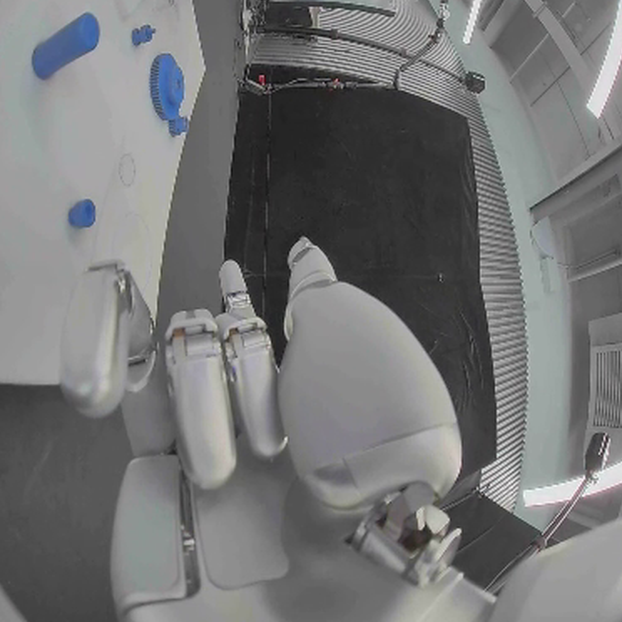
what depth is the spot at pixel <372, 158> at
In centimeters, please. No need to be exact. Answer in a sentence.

The spot at pixel <372, 158> sits 98cm from the camera.

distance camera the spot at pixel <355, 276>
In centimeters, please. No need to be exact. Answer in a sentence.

In this image, the depth of the spot at pixel <355, 276> is roughly 100cm.

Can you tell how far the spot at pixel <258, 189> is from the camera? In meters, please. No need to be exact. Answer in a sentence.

The estimated depth of the spot at pixel <258, 189> from the camera is 0.94m.

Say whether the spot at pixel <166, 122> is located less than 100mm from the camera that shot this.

no

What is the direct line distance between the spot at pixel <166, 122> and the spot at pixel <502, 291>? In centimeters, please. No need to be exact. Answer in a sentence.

Between the spot at pixel <166, 122> and the spot at pixel <502, 291>, the distance is 172cm.

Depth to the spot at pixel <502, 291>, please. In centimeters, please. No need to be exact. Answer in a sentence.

The camera is separated from the spot at pixel <502, 291> by 116cm.

